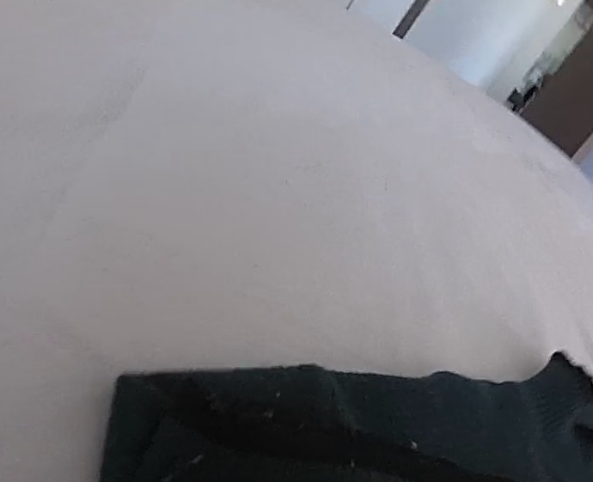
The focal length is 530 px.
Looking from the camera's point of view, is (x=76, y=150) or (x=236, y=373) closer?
(x=236, y=373)

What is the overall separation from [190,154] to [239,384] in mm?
142

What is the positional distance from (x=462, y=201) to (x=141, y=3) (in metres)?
0.326

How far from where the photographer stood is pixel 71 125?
223 mm

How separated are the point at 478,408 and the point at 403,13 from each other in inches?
96.69

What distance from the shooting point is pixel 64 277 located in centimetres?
15.4

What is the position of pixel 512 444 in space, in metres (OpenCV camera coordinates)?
(0.088, 0.076, 0.186)

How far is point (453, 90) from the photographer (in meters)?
0.884

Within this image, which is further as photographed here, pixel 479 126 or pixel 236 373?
pixel 479 126

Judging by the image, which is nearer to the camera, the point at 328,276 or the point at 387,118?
the point at 328,276

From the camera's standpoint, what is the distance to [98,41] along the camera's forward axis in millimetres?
316

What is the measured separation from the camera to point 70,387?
127 millimetres

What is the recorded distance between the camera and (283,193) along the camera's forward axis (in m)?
0.266

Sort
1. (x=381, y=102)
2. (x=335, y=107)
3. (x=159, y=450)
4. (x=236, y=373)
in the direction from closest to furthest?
(x=159, y=450), (x=236, y=373), (x=335, y=107), (x=381, y=102)

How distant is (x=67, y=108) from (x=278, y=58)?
271mm

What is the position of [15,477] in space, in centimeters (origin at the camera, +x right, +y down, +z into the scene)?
(-6.5, 5.2, 10.0)

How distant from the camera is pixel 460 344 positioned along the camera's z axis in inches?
9.78

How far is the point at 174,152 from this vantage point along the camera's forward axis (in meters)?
0.246

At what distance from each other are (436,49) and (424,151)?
3108mm

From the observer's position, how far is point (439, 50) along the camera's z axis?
10.591 feet

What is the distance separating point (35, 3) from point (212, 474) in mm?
361

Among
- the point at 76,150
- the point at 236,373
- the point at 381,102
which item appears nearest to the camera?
the point at 236,373

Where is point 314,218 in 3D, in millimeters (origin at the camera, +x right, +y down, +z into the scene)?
(9, -11, 262)
